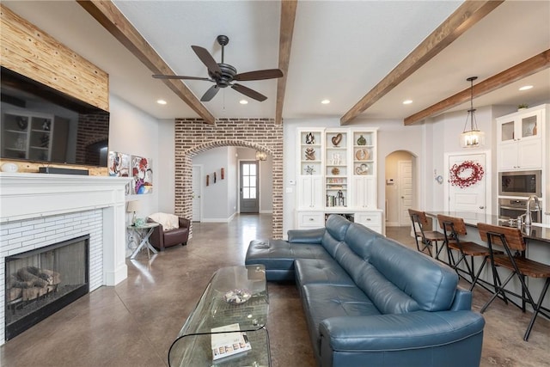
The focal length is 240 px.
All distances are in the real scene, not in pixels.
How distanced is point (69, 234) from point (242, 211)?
7933mm

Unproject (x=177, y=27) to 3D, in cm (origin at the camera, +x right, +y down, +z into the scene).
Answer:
(-97, -154, 242)

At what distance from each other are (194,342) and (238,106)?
414 centimetres

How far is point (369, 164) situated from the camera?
5758mm

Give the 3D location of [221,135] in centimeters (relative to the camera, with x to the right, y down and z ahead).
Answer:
(-127, -114, 577)

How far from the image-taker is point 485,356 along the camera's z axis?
196 cm

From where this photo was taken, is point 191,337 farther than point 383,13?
No

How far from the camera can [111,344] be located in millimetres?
2125

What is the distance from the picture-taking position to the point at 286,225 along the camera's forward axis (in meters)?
5.80

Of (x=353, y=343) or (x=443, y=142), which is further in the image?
(x=443, y=142)

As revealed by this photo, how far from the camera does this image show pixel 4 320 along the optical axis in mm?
2145

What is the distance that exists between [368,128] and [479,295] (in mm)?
3685

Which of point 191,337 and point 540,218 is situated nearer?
point 191,337

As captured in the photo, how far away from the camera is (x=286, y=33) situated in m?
2.22

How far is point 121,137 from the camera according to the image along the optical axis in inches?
174

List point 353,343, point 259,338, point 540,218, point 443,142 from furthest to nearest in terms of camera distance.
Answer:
point 443,142 → point 540,218 → point 259,338 → point 353,343

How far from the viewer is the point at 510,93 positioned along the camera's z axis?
4195mm

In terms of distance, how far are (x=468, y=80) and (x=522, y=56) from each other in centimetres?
69

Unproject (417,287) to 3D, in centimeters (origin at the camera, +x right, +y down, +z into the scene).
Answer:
(95, 69, 163)

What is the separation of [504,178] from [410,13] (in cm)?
426

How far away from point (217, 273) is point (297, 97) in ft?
10.5

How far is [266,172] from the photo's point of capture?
35.2ft

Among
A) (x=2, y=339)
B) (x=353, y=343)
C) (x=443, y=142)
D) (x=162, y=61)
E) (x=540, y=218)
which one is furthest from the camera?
(x=443, y=142)
